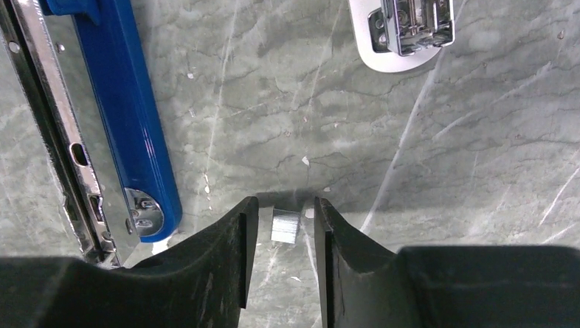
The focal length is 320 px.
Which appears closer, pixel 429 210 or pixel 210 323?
pixel 210 323

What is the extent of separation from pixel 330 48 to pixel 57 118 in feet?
0.32

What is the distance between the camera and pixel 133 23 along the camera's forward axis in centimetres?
11.8

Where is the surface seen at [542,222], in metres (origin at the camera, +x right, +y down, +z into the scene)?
(0.119, 0.028, 0.145)

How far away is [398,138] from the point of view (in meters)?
0.13

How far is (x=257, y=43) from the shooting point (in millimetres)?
119

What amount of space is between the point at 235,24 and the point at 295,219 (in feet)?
0.29

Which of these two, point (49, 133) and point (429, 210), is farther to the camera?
point (429, 210)

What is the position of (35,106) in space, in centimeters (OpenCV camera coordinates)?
(-8.2, -1.9, 10.5)

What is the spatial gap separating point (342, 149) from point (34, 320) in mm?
117

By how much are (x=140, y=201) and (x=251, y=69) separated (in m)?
0.08

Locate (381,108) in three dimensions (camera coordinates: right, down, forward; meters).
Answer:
(0.037, -0.022, 0.126)

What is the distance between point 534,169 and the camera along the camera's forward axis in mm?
133

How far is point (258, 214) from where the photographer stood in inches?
6.16

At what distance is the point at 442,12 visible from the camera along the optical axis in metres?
0.08

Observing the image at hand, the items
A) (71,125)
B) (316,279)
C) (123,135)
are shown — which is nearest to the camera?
(71,125)

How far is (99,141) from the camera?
117 millimetres

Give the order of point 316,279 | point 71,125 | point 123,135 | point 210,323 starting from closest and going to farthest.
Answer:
point 210,323, point 71,125, point 123,135, point 316,279

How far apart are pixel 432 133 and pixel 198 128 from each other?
98 millimetres

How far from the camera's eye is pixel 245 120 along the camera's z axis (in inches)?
5.30

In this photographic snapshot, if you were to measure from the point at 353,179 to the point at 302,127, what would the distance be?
34mm

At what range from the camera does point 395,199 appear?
14.6 cm

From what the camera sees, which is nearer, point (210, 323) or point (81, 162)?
point (210, 323)
